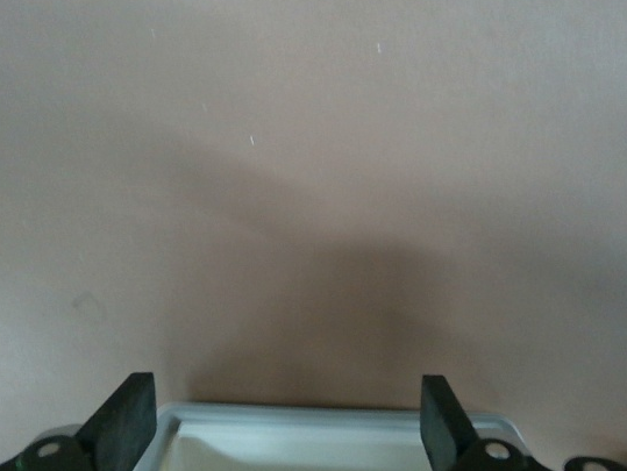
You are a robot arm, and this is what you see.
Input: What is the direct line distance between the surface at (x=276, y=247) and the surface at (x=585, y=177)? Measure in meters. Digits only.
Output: 0.21
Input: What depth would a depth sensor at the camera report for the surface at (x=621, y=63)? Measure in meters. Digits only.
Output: 0.26
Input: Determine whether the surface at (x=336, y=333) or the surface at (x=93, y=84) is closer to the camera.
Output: surface at (x=93, y=84)
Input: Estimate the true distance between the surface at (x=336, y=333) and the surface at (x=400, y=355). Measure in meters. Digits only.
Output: 0.05
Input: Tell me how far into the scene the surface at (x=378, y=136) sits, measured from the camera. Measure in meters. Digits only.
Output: 0.28
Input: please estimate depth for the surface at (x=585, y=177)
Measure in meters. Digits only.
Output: 0.29
